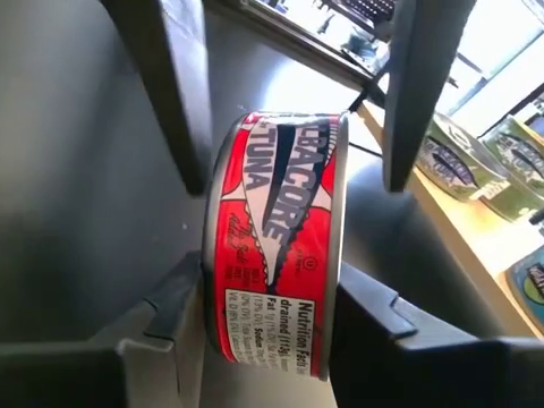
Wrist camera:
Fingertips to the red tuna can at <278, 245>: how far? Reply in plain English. Right now, the red tuna can at <278, 245> is 27 mm from the gripper tips.
